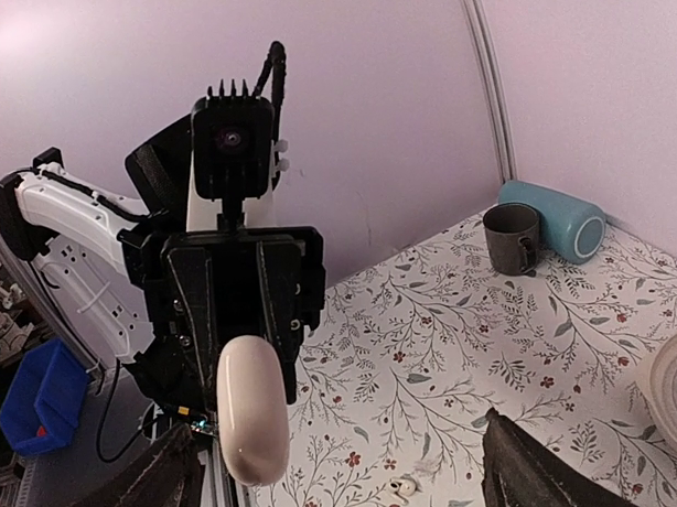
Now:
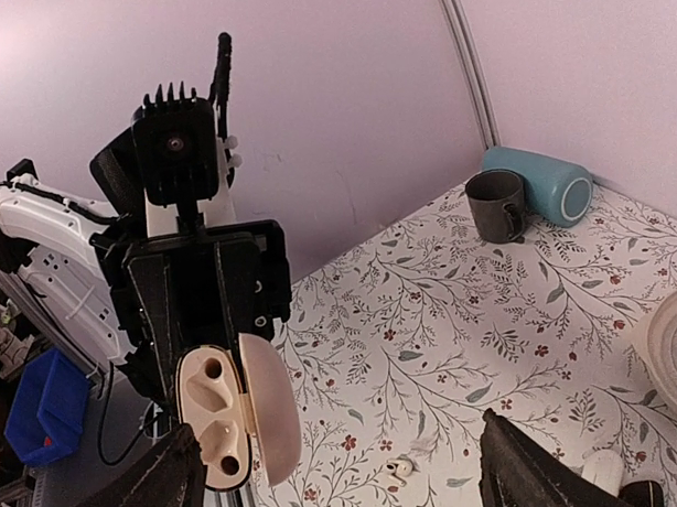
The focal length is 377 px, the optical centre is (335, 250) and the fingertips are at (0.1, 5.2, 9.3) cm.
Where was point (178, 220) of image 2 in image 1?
[219, 218]
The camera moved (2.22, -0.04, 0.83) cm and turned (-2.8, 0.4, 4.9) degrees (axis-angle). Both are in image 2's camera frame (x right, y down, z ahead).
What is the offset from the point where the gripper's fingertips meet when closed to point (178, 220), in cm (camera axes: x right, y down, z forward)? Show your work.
Match in image 1: (219, 218)
Lens distortion: too large to triangulate
Depth by eye ≈ 19.2 cm
Right of the camera ≈ -8.5 cm
Down from the camera ≈ -1.6 cm
From the fingertips = (right, down, depth) - fingertips = (-8.5, -1.6, 19.2) - (0.1, 5.2, 9.3) = (-8.6, -6.8, 9.9) cm
Would closing now pinch that exact spot? no
